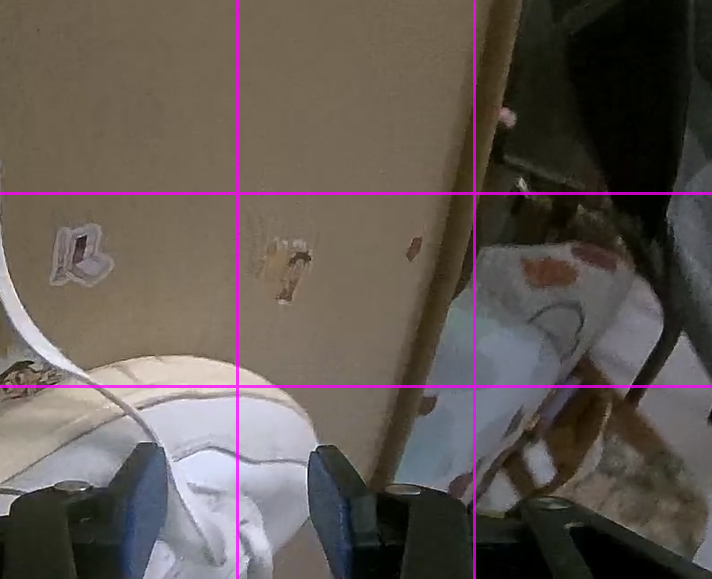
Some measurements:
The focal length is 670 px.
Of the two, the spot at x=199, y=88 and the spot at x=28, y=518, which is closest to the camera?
the spot at x=28, y=518

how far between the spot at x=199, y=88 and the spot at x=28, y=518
~0.138 meters

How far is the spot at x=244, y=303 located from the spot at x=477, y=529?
~0.172 meters

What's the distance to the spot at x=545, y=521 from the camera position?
~0.092 meters

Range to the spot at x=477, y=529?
~0.094 meters

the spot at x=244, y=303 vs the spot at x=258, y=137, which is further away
the spot at x=244, y=303

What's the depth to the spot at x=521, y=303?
~1.180 meters

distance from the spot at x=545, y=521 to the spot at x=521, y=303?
~1.121 meters

